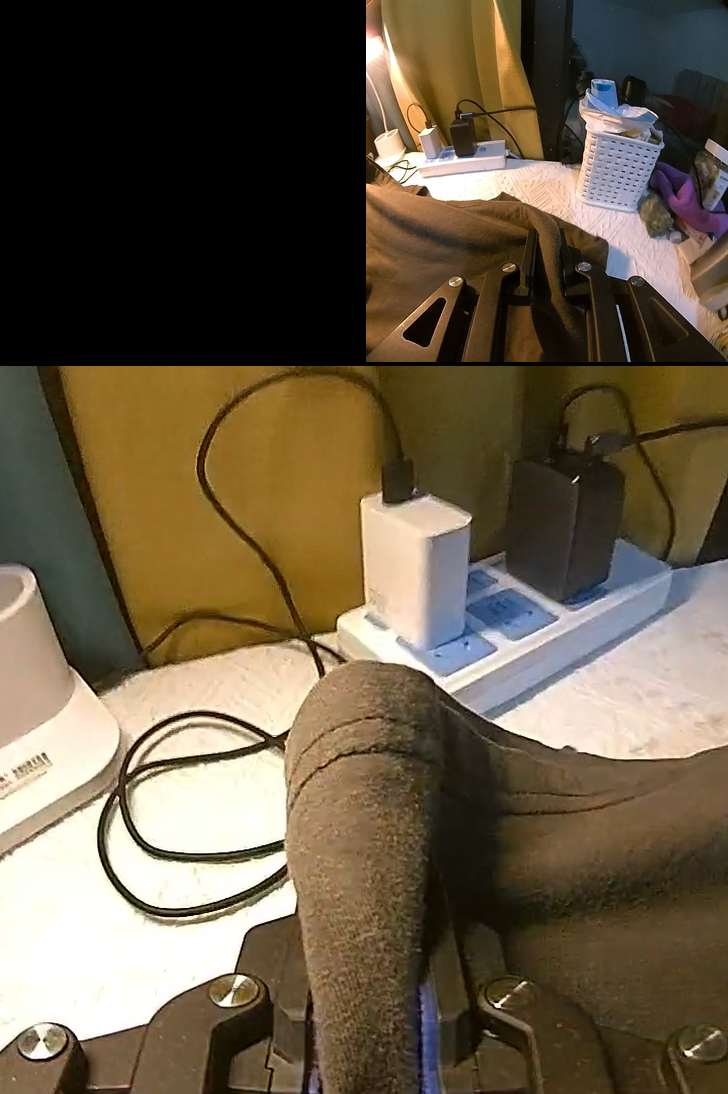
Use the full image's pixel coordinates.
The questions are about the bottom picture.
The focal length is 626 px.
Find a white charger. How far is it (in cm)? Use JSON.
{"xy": [413, 563], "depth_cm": 24.1}
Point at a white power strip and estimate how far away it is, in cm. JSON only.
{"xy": [540, 624], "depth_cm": 27.7}
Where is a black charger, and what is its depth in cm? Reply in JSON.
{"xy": [565, 528], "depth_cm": 26.5}
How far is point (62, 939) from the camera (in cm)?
18.8
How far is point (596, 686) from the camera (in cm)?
28.5
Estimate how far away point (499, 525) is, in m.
0.312
